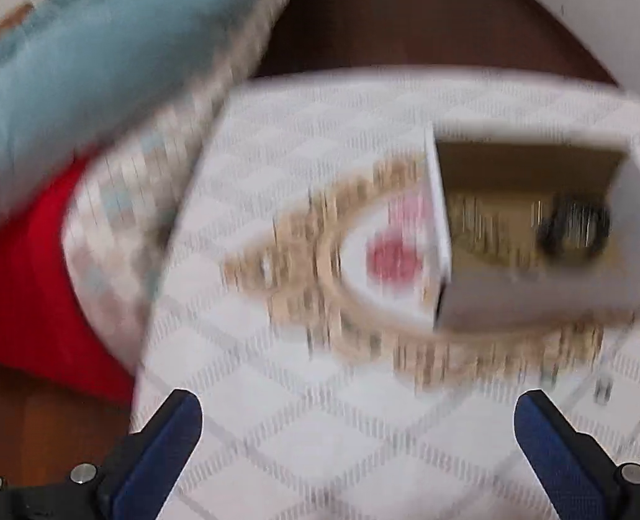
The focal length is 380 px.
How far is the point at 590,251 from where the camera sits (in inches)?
9.72

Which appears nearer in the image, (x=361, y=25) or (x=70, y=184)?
(x=70, y=184)

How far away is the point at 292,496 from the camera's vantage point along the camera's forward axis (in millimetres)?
206

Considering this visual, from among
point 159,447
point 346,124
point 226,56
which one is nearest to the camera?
point 159,447

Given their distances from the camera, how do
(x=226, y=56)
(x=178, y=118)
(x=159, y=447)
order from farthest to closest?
(x=226, y=56)
(x=178, y=118)
(x=159, y=447)

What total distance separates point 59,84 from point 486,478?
514mm

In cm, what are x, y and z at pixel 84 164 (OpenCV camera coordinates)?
(-26.2, -10.8, 35.5)

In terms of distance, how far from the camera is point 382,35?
4.400 feet

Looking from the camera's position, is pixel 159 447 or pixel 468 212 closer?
pixel 159 447

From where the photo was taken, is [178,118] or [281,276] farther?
[178,118]

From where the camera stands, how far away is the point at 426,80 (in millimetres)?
401

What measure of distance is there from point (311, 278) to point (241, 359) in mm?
79

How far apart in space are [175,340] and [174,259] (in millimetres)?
78

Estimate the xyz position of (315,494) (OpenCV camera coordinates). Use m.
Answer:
(-0.006, 0.145, 0.205)

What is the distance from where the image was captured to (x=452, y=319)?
0.240 meters

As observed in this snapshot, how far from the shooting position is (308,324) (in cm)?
26.7

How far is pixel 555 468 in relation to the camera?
0.231 ft

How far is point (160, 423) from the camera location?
0.087 meters

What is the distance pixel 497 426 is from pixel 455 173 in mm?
189

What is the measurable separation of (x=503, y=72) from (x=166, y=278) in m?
1.296

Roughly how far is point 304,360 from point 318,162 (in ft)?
0.615

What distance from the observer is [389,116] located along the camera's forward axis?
0.373m

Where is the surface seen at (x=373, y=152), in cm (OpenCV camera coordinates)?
(4.9, -10.1, 34.6)
